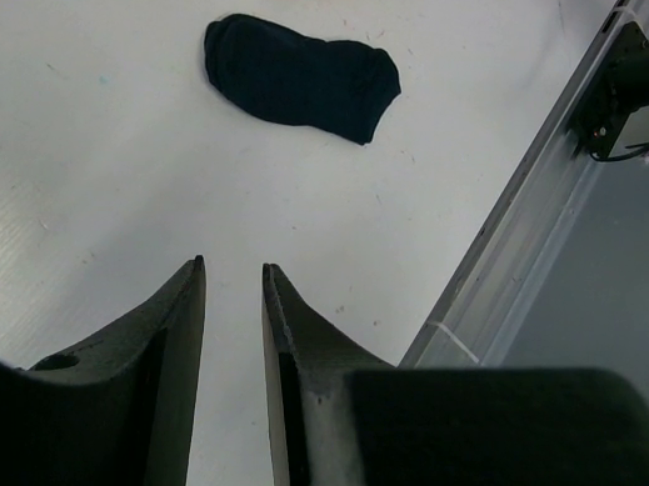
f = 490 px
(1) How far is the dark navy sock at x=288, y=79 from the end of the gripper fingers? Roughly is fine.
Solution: 30 cm
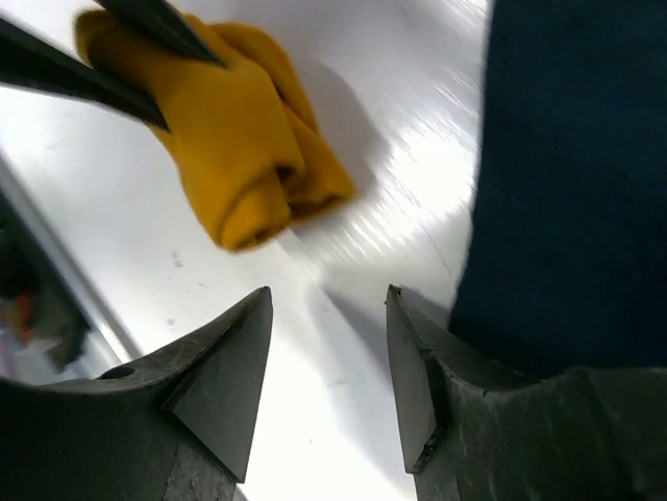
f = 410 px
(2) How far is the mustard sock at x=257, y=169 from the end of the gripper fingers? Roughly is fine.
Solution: 5 cm
